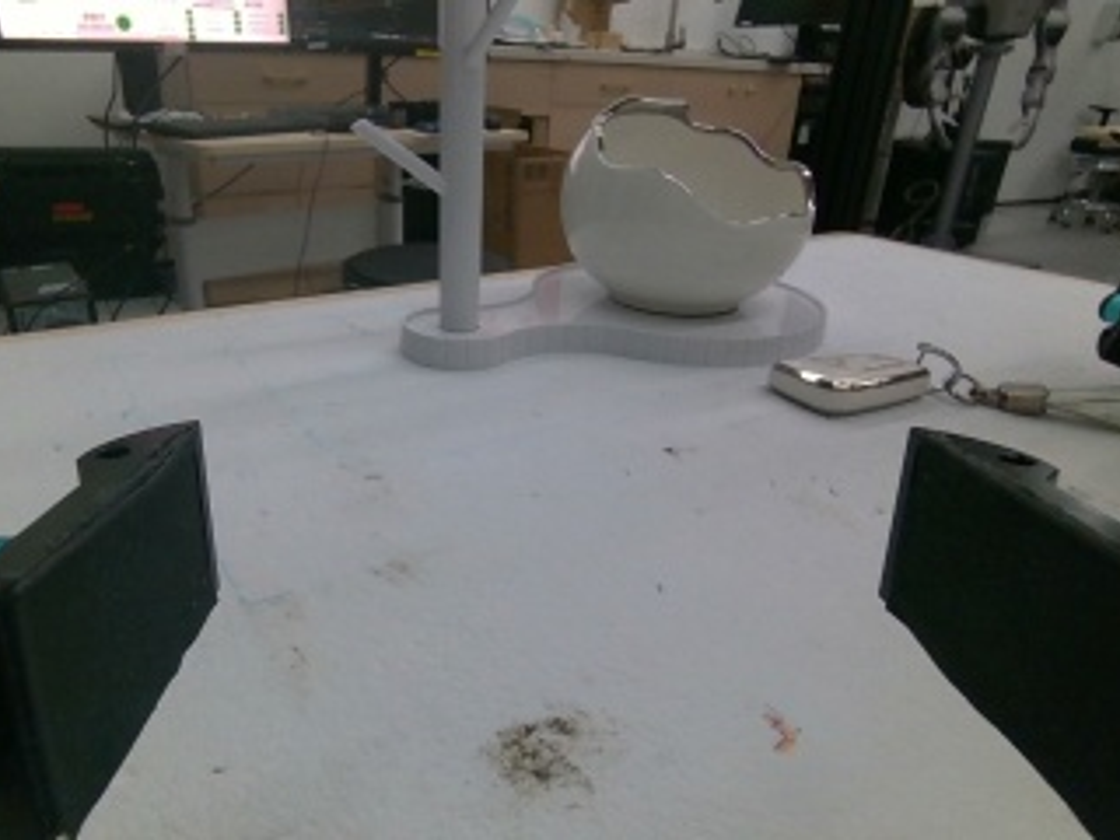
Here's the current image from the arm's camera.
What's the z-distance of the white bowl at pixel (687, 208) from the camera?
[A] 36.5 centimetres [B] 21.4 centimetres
A
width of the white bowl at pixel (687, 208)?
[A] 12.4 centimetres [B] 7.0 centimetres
A
